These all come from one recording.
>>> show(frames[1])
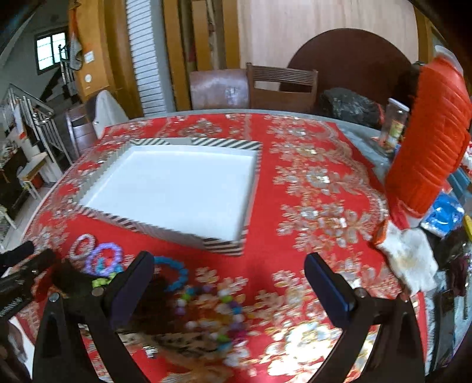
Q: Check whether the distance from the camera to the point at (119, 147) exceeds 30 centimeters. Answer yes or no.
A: yes
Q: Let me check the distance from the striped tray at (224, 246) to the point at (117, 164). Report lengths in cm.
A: 33.9
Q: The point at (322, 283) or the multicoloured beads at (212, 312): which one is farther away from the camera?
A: multicoloured beads at (212, 312)
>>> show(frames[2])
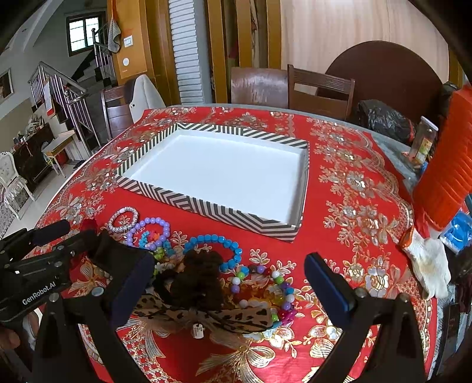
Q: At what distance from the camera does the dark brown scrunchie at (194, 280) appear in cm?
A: 16.6
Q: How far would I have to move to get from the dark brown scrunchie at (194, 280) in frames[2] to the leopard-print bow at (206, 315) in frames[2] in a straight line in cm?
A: 3.8
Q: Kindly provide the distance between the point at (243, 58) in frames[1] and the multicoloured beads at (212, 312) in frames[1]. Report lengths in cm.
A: 123.5
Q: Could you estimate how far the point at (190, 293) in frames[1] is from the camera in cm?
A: 17.8
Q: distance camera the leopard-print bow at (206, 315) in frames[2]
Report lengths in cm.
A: 14.0
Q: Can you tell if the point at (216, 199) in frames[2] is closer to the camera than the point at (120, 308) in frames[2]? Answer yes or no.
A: no
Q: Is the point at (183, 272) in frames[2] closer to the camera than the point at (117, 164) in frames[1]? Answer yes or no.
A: yes
